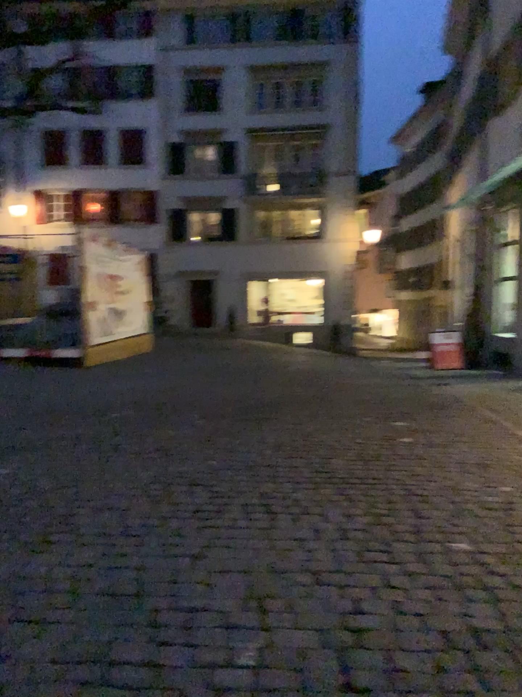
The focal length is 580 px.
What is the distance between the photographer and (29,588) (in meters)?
2.58

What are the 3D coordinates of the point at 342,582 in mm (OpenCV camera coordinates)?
(386, 1127, 2691)

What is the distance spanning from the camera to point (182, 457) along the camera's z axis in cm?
477

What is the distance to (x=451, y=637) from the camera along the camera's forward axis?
2270 millimetres

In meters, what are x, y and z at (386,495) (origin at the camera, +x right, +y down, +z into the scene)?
(0.86, 1.05, 3.91)

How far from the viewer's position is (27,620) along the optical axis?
2332 mm

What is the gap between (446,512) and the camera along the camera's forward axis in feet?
11.9

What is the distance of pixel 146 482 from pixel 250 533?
115 cm

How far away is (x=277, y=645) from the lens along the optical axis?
7.23 ft

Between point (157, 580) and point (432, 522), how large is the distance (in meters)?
1.68

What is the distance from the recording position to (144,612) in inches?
94.8

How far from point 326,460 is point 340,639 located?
256 centimetres

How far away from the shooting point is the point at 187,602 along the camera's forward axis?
251 centimetres

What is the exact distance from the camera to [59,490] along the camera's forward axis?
12.7ft

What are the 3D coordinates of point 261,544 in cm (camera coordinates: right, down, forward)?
(1, 109, 311)
